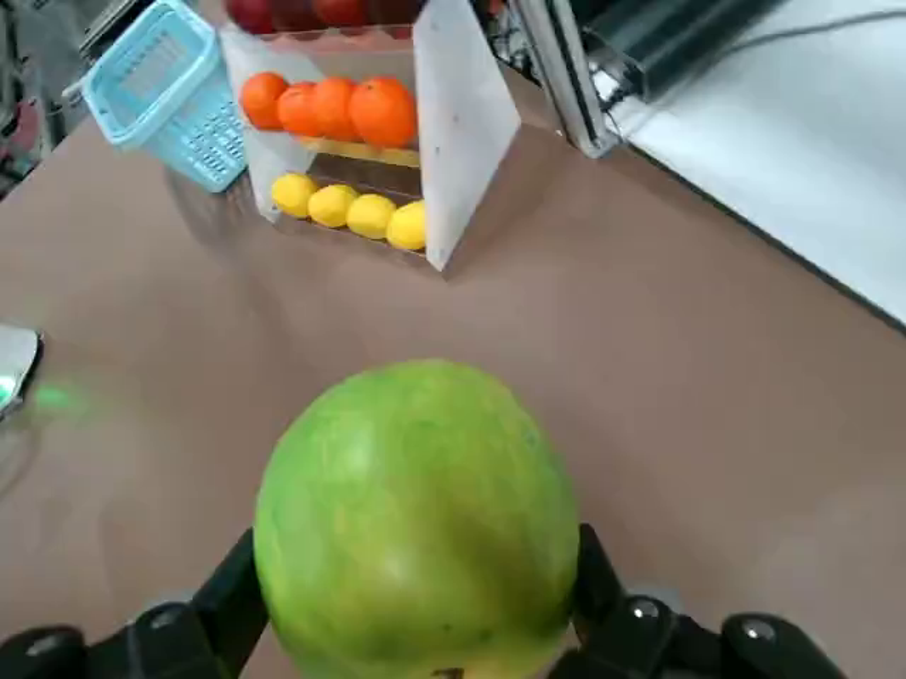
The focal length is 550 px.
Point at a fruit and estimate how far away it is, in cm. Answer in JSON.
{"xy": [382, 105], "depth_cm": 60.2}
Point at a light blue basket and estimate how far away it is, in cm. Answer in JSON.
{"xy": [171, 119], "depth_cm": 82.4}
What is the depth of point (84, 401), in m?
0.884
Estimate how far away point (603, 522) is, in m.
0.482
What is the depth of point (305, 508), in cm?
11.1
